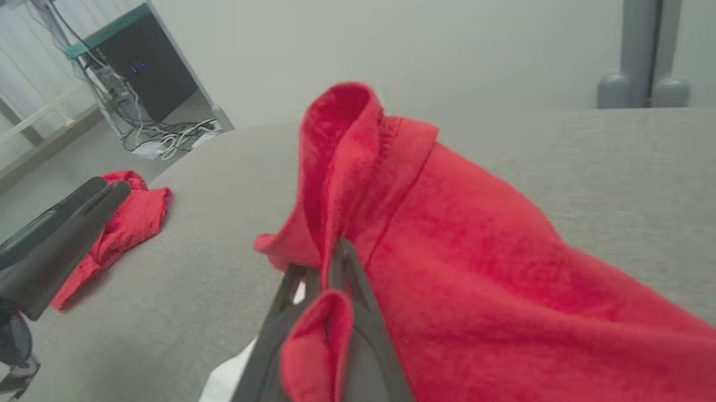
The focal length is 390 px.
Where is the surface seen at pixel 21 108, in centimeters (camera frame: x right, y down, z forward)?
(-170.9, -47.4, 179.9)

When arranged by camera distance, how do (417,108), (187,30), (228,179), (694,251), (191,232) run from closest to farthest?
(694,251) → (191,232) → (228,179) → (417,108) → (187,30)

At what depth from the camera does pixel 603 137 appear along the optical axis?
0.302 metres

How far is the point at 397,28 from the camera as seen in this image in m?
0.703

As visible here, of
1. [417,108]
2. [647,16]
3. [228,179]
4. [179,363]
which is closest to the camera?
[179,363]

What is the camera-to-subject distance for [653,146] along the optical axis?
27.8cm

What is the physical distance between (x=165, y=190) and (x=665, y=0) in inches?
25.56

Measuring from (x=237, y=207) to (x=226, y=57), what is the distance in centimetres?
72.4

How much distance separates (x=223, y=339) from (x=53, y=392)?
6.86 inches

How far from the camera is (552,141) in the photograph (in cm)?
31.8

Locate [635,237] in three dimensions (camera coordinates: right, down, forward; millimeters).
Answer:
(147, 20, 220)

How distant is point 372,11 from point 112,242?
57.2 centimetres

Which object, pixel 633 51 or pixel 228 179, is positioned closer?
pixel 228 179

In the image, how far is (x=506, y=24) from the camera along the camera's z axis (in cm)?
61.0

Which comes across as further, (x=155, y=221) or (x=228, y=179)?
(x=228, y=179)

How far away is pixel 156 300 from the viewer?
32.7 cm

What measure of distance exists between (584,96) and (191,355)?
25.38 inches

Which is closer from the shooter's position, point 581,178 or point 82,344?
point 581,178

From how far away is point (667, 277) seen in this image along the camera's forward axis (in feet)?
0.645

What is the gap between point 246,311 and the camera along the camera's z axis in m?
0.276

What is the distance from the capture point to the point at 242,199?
0.414m

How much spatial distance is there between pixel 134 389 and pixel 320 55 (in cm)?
73.0

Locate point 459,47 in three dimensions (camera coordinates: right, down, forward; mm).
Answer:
(165, -254, 672)
